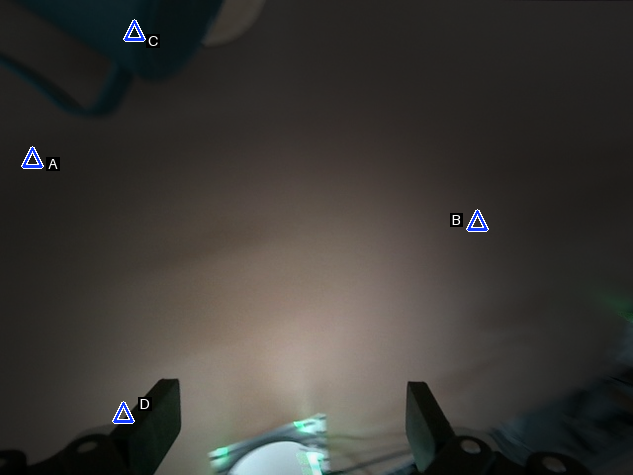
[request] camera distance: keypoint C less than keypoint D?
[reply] yes
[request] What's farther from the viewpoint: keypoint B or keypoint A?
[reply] Between keypoint B and keypoint A, the object deeper in the scene is keypoint B.
